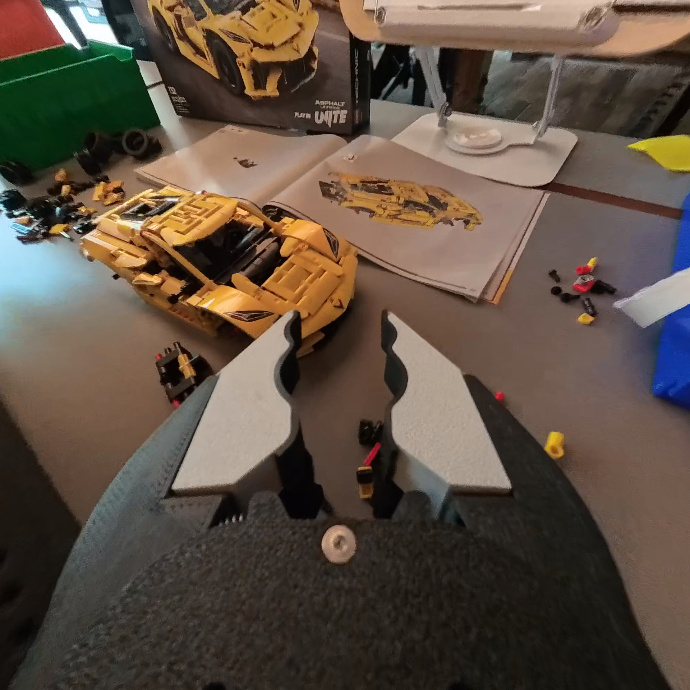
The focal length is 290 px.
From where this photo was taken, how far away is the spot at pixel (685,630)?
About 12.8 cm.
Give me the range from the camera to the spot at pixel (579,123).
About 192.8 cm.
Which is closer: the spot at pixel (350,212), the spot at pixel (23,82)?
The spot at pixel (350,212).
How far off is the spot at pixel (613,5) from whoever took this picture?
About 21.5 cm.
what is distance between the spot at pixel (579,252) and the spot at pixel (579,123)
About 254.6 cm.
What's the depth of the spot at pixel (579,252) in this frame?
About 27.0 cm.
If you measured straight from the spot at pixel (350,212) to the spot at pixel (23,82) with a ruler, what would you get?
About 52.5 cm.
